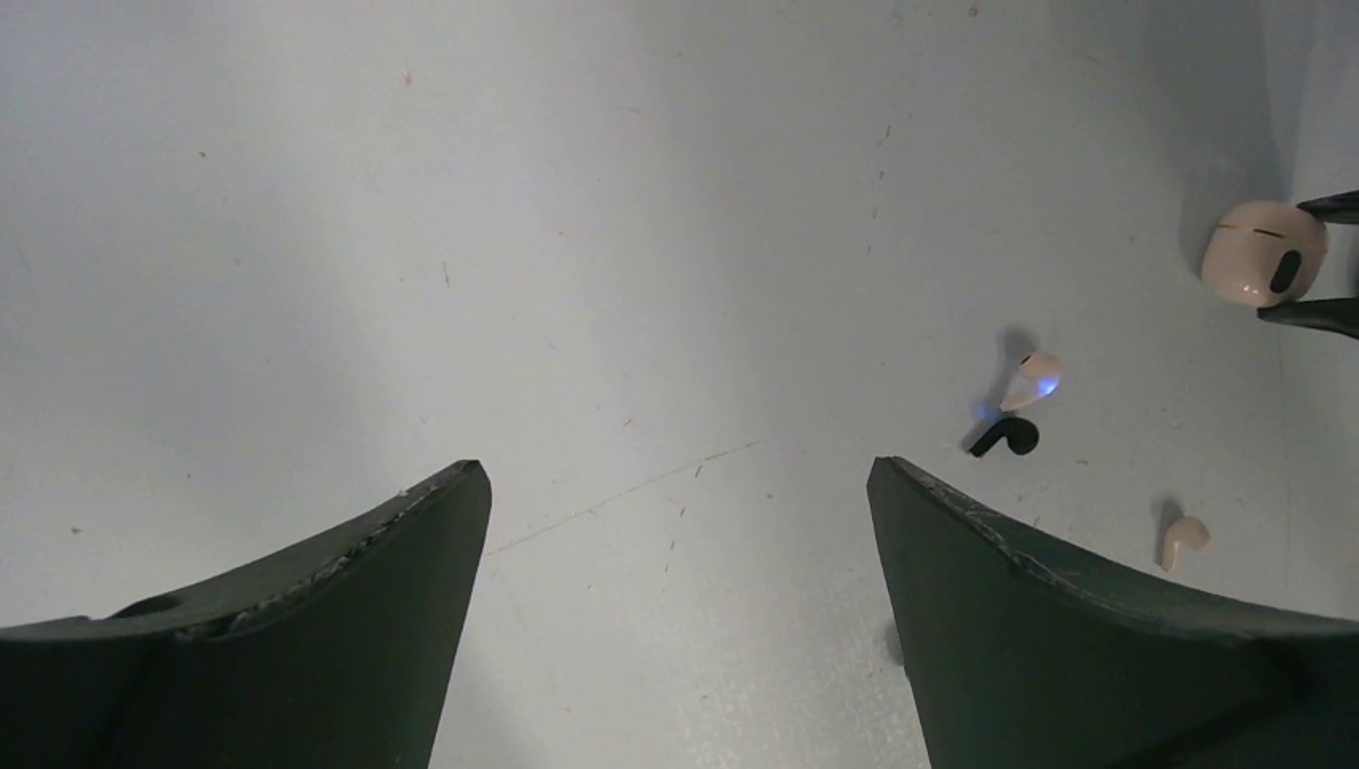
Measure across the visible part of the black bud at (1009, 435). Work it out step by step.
True size ≈ 2.6 cm
Endpoints: (981, 437), (1038, 434)
Size in the image = √((1038 - 981)² + (437 - 434)²) = 57 px
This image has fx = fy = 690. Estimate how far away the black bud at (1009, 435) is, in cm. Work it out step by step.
Distance = focal length × true size / size in the image = 690 × 2.6 / 57 = 31.5 cm
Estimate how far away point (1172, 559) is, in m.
0.36
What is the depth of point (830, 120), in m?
0.27
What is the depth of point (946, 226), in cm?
29.0
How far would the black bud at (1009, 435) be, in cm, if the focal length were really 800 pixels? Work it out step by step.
Distance = focal length × true size / size in the image = 800 × 2.6 / 57 = 36.5 cm
